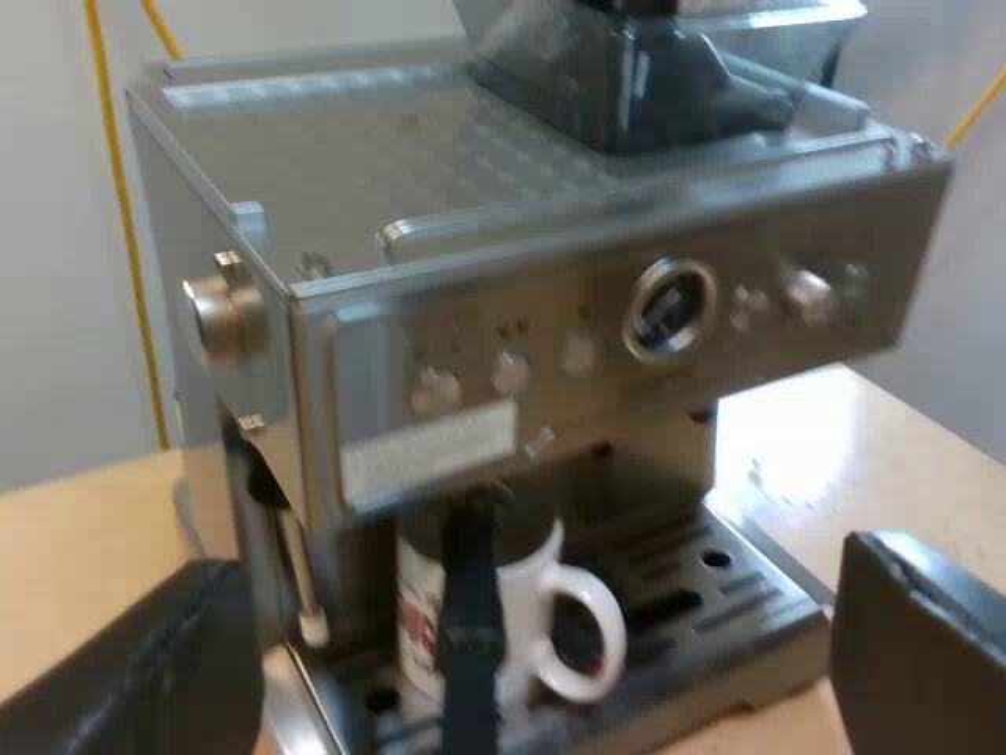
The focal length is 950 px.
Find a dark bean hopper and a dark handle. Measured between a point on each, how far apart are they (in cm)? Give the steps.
Dark bean hopper: at (660, 63), depth ~ 38.6 cm
Dark handle: at (467, 629), depth ~ 34.1 cm
Gap across the image ~ 23.0 cm
Depth gap = 38.6 - 34.1 = 4.5 cm
Total distance = sqrt(gap across the image**2 + depth gap**2) = sqrt(23.0**2 + 4.5**2) = 23.4 cm
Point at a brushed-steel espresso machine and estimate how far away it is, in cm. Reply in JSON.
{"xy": [472, 313], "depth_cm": 32.3}
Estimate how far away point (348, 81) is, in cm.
46.4
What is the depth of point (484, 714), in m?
0.32
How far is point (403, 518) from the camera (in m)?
0.46
